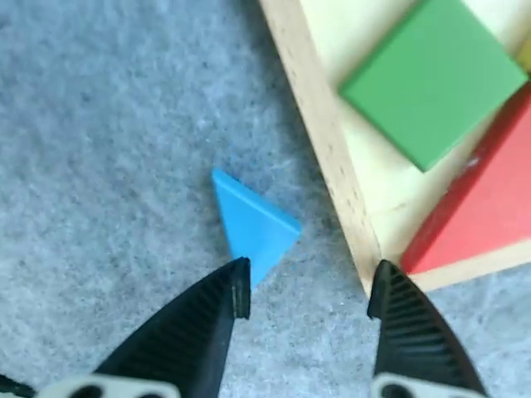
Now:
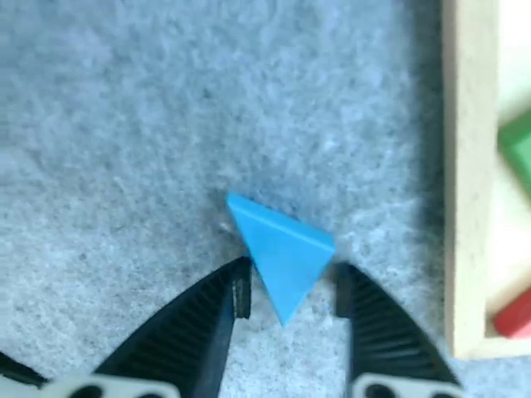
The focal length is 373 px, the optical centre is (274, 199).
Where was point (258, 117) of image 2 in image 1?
[136, 110]
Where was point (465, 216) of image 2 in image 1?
[328, 166]
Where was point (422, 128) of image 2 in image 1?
[277, 95]
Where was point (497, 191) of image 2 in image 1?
[357, 140]
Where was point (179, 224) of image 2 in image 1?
[99, 218]
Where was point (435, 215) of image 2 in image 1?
[315, 171]
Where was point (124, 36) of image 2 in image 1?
[10, 63]
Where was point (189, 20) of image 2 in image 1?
[56, 39]
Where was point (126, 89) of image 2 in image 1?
[23, 107]
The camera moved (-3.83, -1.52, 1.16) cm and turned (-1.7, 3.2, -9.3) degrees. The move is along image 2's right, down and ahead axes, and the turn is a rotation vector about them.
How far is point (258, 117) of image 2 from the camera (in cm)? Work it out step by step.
In image 1: (136, 110)
Lens distortion: small
Corrected for the turn = (136, 110) rotated by (1.7, -3.2, 9.3) degrees = (128, 73)
Parallax in x = 128 - 258 = -130 px
Pixels from centre = 128 - 274 = -146 px
Depth = (focal length * move right - pixels from centre * move ahead) / parallax = (373 * (-3.83) - (-146) * 1.16) / (-130) = (-1428.59 - (-169.36)) / (-130) = -1259.23 / (-130) = 9.7 cm
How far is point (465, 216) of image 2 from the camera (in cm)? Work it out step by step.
In image 1: (328, 166)
Lens distortion: small
Corrected for the turn = (328, 166) rotated by (1.7, -3.2, 9.3) degrees = (313, 163)
Parallax in x = 313 - 465 = -152 px
Pixels from centre = 313 - 274 = 39 px
Depth = (focal length * move right - pixels from centre * move ahead) / parallax = (373 * (-3.83) - 39 * 1.16) / (-152) = (-1428.59 - 45.24) / (-152) = -1473.83 / (-152) = 9.7 cm
